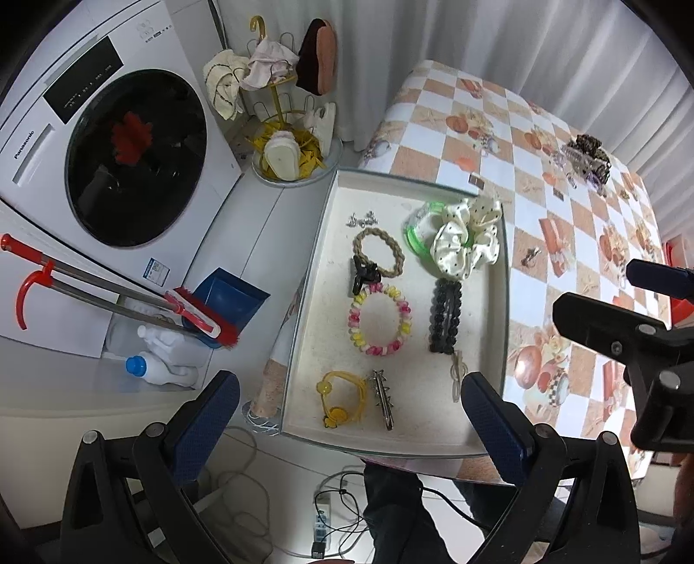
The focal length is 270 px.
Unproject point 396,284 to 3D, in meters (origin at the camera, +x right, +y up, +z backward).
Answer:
(0.049, 0.013, -0.281)

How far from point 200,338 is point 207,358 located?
0.108 metres

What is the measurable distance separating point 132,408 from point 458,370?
0.633 meters

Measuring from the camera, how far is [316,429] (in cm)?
24.3

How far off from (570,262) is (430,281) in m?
0.245

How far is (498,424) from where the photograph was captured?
0.074 meters

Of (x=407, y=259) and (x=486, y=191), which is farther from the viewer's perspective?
(x=486, y=191)

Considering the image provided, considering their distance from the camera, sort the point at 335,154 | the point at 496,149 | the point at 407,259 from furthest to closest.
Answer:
the point at 335,154, the point at 496,149, the point at 407,259

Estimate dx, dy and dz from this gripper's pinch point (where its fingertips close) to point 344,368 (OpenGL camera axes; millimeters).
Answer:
(-6, -37, -129)

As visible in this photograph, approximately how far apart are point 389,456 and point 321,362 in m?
0.115

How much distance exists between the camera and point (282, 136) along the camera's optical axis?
2.459 feet

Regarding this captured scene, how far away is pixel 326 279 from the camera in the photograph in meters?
0.284

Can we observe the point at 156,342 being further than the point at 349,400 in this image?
Yes

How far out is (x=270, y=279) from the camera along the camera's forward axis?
88.8 cm

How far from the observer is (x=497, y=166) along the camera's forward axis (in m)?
0.340

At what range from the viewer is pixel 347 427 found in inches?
9.61

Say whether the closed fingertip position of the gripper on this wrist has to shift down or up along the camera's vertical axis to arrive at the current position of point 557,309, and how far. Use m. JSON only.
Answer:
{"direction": "up", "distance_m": 0.029}

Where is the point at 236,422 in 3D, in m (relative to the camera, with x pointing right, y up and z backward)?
(-0.376, -0.415, -0.756)

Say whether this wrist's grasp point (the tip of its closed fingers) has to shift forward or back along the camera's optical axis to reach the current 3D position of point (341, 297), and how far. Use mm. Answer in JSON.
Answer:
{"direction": "forward", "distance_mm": 148}

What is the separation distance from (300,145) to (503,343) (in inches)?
37.46

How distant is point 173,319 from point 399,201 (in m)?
0.666

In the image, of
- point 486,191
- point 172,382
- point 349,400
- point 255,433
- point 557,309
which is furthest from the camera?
point 255,433

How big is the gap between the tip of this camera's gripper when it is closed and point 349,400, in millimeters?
138

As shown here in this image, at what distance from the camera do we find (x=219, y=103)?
585 millimetres

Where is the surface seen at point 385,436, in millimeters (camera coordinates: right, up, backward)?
(35, -141, -241)

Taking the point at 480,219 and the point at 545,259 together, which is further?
the point at 545,259

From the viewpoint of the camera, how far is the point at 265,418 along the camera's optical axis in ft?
0.829
